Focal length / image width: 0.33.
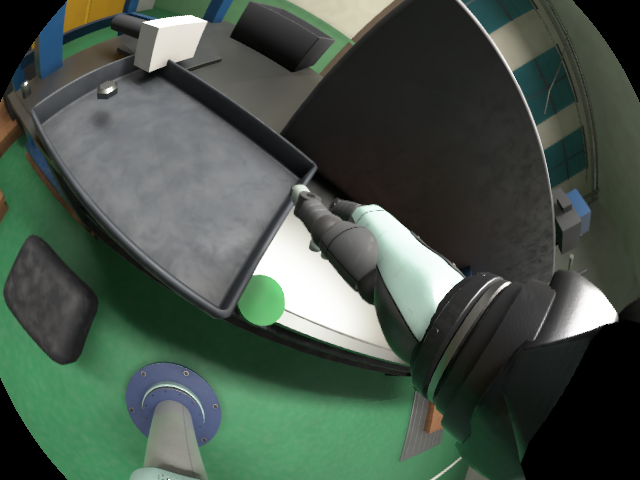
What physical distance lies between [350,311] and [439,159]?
332 millimetres

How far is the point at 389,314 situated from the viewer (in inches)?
3.01

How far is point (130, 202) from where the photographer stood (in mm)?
191

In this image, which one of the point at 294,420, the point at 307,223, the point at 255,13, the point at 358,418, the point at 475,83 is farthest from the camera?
the point at 358,418

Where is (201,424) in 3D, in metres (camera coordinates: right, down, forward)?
(-0.513, 0.798, 0.551)

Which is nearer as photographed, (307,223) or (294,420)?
(307,223)

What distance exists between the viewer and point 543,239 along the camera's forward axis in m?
0.366

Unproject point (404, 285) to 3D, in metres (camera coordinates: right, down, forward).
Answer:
(0.033, 0.018, 0.076)

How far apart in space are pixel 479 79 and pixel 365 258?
365mm

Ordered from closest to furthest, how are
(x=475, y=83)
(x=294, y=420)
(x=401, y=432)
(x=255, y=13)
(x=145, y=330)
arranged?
(x=475, y=83) → (x=255, y=13) → (x=145, y=330) → (x=294, y=420) → (x=401, y=432)

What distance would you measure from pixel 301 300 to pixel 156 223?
0.766ft

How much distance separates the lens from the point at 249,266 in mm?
226

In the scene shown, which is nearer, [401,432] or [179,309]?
[179,309]

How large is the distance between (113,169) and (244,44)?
74.0cm

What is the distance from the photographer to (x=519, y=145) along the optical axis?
24.1 cm

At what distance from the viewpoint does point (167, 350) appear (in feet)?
2.340

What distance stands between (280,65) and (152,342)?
1313 millimetres

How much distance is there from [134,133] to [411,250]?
1.313ft

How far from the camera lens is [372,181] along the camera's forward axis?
424 mm

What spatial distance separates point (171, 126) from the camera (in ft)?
0.848

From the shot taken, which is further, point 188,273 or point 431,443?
point 431,443

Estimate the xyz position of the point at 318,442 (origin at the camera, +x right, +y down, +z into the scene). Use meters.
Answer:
(-0.010, 1.300, 0.902)

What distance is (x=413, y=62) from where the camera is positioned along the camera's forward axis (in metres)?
0.217
